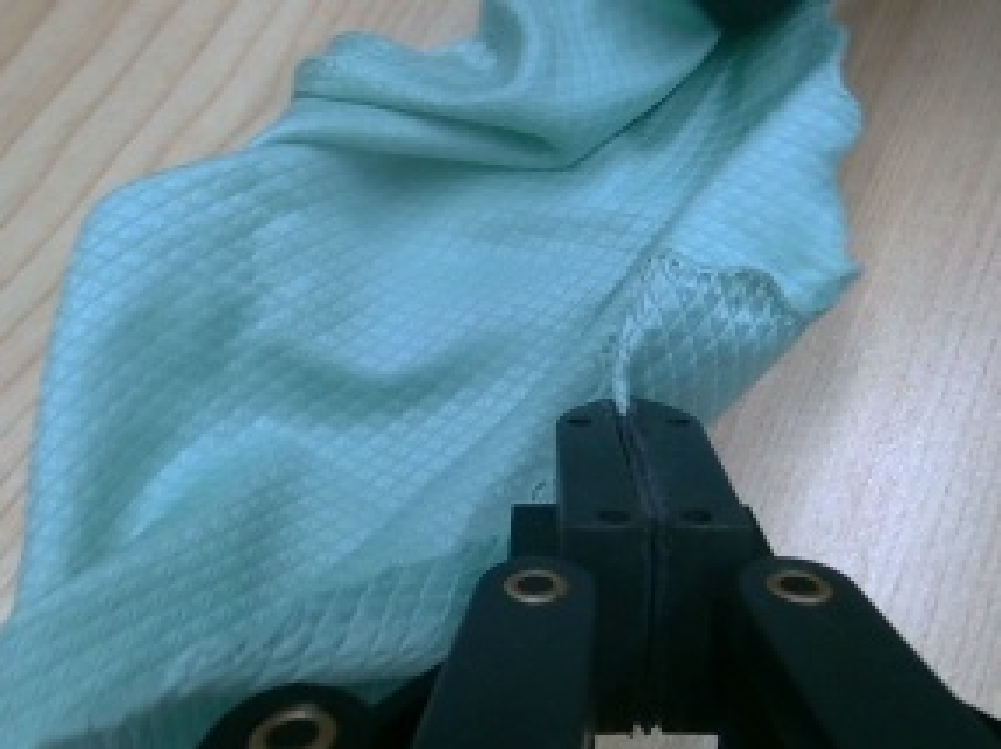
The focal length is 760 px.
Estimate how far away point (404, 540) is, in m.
0.100
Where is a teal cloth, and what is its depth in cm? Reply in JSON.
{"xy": [523, 229], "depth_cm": 12.6}
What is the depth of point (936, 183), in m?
0.151
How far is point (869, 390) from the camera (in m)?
0.136
